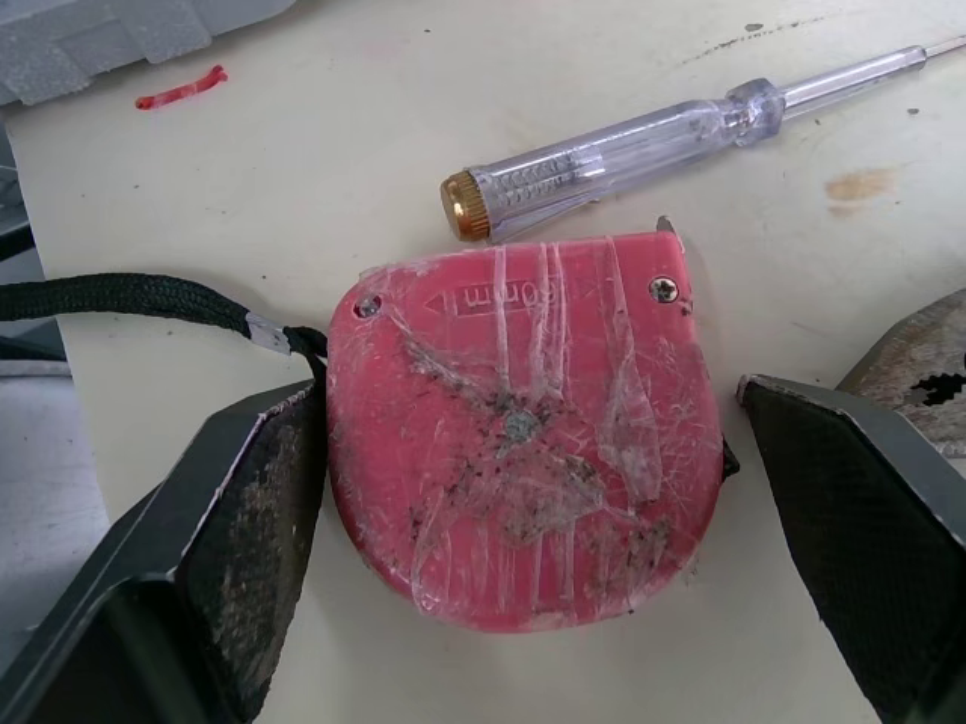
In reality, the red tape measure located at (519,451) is 5.6 cm wide.
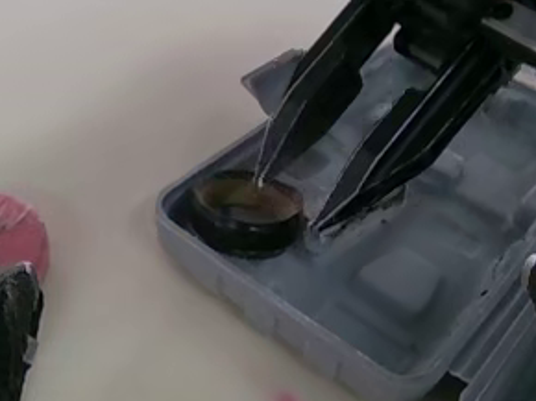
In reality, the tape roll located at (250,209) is 4.3 cm wide.
